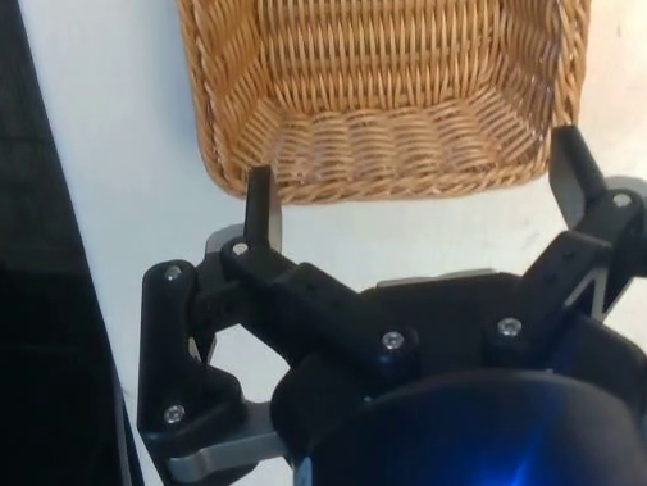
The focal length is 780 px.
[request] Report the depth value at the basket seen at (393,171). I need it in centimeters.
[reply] around 42.9 cm
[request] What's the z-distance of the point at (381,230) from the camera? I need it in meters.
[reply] around 0.520 m
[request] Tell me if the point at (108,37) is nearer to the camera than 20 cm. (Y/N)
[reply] N
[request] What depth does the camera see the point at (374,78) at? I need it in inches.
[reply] around 17.1 in
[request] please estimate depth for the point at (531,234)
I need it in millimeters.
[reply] around 513 mm
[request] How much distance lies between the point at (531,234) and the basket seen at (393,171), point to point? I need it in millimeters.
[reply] around 133 mm
